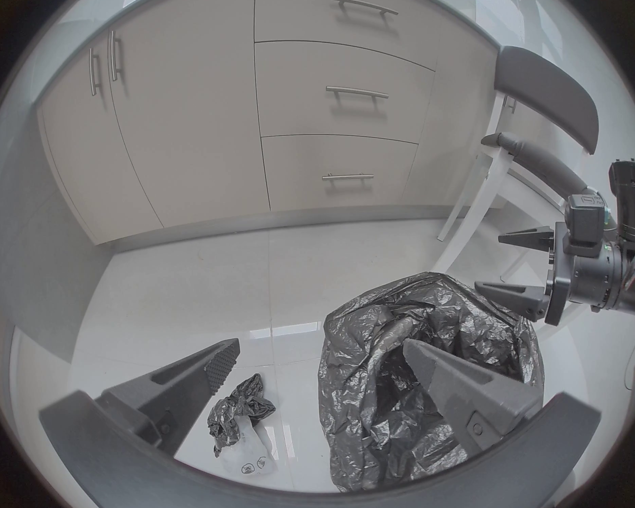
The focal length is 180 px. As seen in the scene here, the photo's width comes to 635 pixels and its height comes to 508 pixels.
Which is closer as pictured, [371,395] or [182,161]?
[371,395]

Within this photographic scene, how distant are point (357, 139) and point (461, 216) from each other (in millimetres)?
783

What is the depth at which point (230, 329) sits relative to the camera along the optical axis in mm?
382

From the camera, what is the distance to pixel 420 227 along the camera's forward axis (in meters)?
0.698

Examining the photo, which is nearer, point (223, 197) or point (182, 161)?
point (182, 161)

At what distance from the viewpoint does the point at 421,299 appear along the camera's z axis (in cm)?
16.9

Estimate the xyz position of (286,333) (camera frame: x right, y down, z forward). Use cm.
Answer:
(-7.2, 18.7, 38.6)

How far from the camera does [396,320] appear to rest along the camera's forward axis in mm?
155

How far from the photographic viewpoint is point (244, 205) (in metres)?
0.492

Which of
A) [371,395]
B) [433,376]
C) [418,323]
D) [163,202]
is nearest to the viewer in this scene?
[433,376]

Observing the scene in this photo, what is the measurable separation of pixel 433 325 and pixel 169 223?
0.701 metres

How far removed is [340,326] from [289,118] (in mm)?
439

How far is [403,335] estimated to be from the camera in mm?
154

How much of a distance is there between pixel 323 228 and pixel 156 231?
0.655 m

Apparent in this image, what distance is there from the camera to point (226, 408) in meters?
0.217

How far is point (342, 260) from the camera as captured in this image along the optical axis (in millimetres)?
552

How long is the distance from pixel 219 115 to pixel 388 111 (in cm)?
41.2

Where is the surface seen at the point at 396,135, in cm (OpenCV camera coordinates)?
(22.1, -33.4, 41.2)

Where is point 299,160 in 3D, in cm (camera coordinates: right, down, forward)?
(-4.8, -24.8, 43.0)

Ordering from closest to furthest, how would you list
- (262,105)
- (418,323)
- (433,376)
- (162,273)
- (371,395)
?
1. (433,376)
2. (371,395)
3. (418,323)
4. (262,105)
5. (162,273)

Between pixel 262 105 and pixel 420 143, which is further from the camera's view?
pixel 420 143

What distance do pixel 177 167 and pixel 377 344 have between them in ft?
1.853

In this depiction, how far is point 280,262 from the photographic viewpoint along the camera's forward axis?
1.759ft
